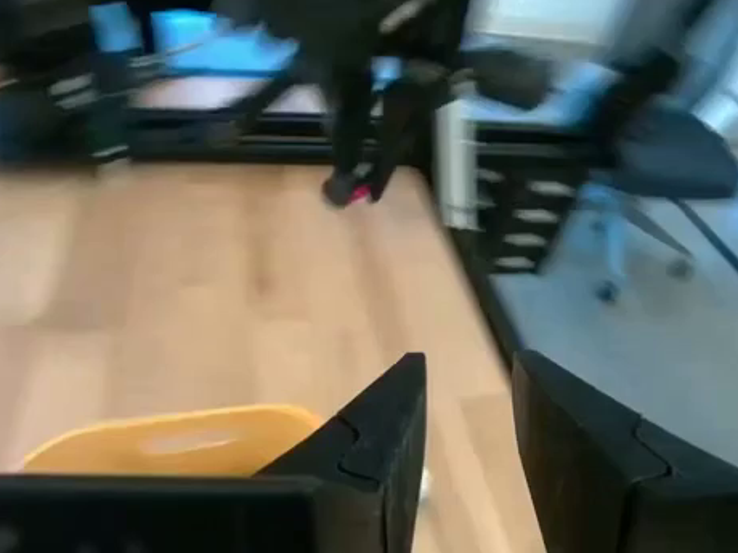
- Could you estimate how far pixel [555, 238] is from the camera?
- 70.9 centimetres
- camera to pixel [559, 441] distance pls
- 7.2 centimetres
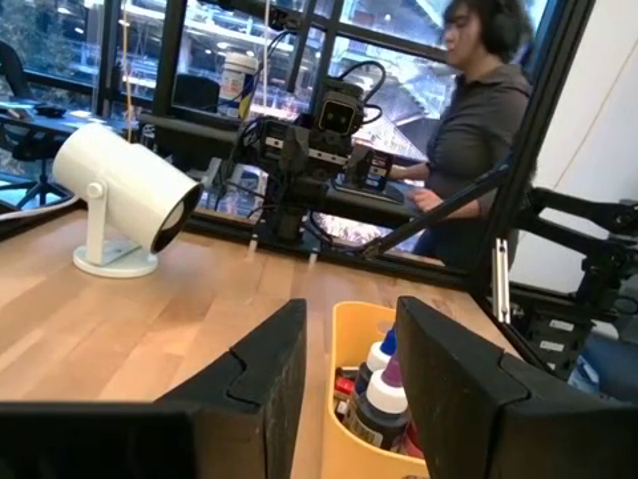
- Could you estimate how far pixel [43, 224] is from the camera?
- 63.9 centimetres
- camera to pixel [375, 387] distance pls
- 27.1 centimetres
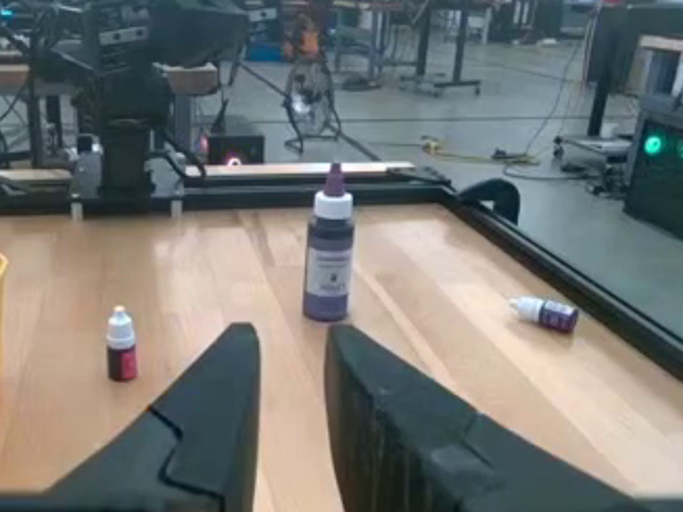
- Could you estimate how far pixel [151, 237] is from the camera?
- 66.6 centimetres
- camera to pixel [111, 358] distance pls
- 41.9 centimetres
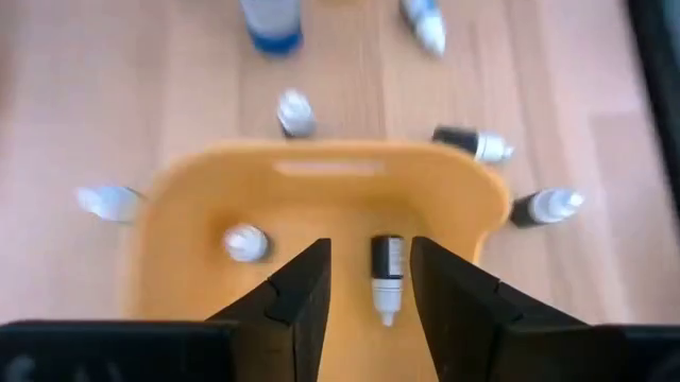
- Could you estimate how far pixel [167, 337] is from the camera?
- 3.5 centimetres
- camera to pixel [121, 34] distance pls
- 22.9 centimetres
